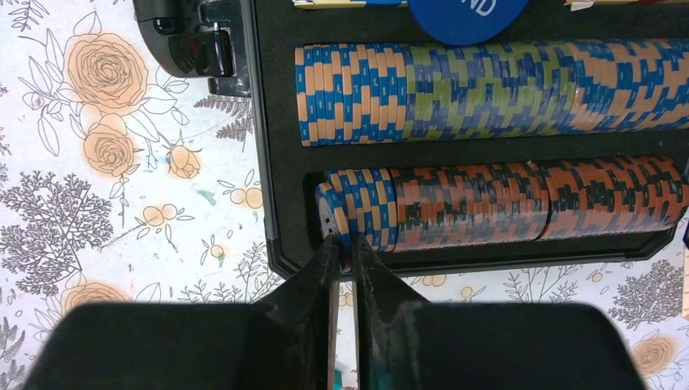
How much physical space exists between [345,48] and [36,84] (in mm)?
166

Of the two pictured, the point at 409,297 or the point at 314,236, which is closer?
the point at 409,297

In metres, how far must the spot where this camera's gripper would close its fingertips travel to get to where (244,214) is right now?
0.087

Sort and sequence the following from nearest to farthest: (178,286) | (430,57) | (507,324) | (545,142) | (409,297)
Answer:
(507,324), (409,297), (430,57), (545,142), (178,286)

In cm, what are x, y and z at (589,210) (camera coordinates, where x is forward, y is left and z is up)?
(15.2, -10.6, -0.5)

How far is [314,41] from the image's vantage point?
13.4 cm

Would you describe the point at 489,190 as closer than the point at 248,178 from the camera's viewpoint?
Yes

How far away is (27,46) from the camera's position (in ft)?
0.567

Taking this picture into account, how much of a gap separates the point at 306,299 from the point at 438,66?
9.6cm

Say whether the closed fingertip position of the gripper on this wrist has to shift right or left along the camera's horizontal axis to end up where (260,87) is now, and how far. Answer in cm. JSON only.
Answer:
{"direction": "left", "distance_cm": 3.3}

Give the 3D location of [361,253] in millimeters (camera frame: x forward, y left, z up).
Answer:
(116, -5, -18)

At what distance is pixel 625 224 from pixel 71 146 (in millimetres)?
282

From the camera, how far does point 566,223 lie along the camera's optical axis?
0.503 ft

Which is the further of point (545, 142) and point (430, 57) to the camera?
point (545, 142)

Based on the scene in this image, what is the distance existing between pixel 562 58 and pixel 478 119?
3.9 centimetres

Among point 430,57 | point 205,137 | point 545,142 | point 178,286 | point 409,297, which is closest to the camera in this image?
point 409,297

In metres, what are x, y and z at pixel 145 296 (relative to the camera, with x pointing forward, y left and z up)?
(0.223, 0.129, -0.062)

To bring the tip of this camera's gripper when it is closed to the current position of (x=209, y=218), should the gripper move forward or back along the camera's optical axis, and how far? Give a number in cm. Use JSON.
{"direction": "forward", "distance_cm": 6.1}

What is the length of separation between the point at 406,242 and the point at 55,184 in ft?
0.645

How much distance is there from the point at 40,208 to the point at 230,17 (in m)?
0.164

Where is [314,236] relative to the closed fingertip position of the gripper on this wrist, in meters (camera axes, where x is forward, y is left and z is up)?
(0.014, 0.015, 0.001)

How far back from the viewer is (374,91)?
0.127 meters

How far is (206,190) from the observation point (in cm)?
20.4

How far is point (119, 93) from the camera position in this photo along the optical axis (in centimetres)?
18.3

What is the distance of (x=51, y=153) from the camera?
19.0 centimetres

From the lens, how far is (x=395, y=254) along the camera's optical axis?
166 millimetres

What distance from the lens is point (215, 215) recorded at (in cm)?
21.0
